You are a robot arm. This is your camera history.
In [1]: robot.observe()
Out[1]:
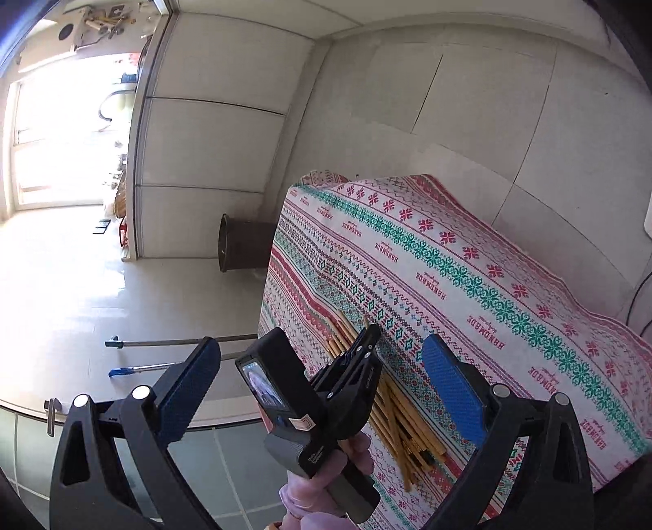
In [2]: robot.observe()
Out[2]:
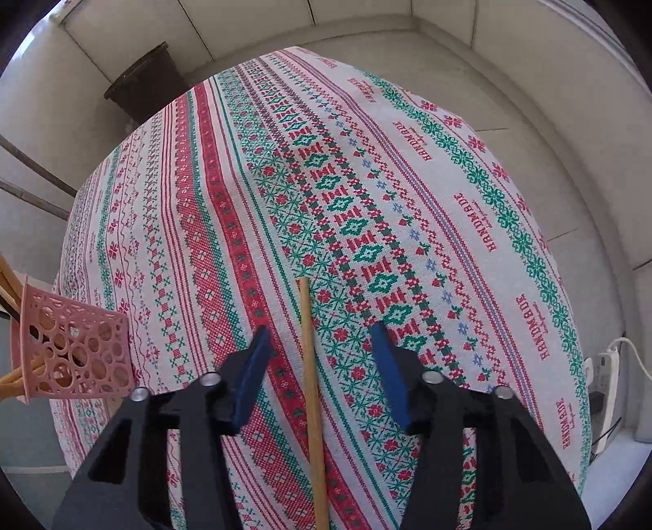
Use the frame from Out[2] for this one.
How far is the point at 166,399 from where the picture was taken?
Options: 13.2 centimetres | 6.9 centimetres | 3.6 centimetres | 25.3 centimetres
6.9 centimetres
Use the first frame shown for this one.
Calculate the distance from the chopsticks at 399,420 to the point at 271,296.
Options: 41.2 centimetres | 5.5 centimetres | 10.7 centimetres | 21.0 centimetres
41.2 centimetres
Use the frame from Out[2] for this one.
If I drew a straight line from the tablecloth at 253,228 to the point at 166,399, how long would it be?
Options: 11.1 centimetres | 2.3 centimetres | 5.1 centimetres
11.1 centimetres
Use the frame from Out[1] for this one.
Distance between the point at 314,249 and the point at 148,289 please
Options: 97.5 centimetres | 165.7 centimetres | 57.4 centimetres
97.5 centimetres
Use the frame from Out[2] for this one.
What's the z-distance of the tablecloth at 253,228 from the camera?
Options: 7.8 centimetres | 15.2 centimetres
15.2 centimetres
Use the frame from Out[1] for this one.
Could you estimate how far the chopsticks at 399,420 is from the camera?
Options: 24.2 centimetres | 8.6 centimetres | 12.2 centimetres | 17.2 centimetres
24.2 centimetres
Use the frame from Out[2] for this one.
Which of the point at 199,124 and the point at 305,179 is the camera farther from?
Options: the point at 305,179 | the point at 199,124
the point at 199,124
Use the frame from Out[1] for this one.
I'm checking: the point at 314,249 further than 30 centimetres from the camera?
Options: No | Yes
Yes
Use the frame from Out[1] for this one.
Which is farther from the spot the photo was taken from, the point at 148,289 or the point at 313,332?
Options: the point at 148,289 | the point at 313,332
the point at 148,289
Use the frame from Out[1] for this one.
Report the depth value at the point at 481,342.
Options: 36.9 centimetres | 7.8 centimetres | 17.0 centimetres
17.0 centimetres
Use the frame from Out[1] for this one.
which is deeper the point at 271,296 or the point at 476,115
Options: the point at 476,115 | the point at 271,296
the point at 271,296
